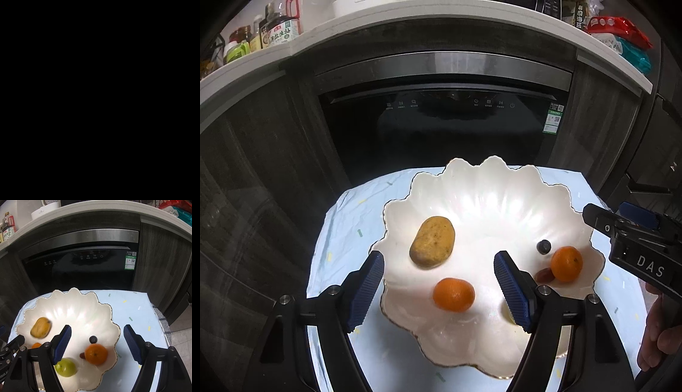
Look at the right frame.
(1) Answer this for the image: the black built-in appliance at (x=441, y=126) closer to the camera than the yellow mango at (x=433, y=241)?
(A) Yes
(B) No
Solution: B
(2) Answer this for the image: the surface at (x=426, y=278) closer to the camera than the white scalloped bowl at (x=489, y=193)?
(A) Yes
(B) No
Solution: A
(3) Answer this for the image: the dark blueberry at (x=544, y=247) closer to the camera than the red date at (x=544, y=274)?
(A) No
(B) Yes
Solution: A
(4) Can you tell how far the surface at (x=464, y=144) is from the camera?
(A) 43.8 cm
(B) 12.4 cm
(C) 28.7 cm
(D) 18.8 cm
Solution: A
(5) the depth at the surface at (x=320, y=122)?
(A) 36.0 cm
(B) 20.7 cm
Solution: A
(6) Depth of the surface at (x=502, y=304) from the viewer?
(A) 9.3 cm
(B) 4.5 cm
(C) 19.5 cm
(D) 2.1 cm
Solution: C
